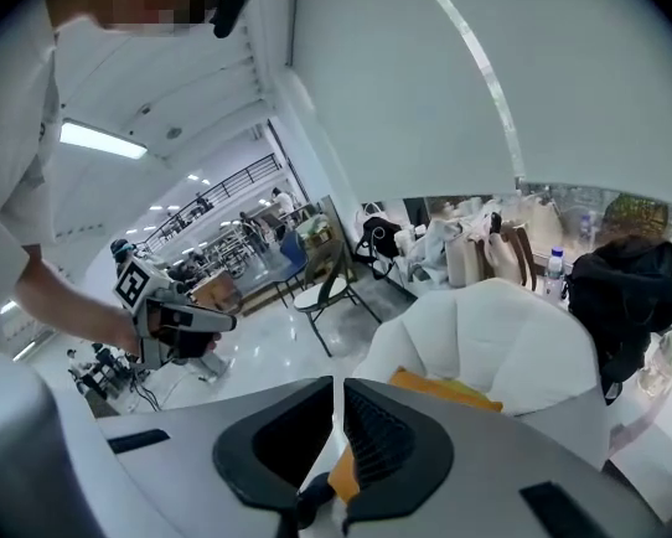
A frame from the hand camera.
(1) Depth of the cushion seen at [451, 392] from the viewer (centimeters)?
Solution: Estimated at 43.5 cm.
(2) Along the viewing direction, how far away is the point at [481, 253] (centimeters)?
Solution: It's roughly 57.8 cm from the lens.
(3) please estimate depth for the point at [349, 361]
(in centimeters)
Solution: Close to 117.0 cm.
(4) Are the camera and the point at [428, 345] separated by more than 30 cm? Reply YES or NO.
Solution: YES.
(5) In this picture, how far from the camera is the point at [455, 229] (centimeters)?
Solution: It's roughly 75.1 cm from the lens.
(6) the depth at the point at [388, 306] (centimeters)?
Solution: 148.6 cm or so.
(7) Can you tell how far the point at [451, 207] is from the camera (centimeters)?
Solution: It's roughly 129.9 cm from the lens.
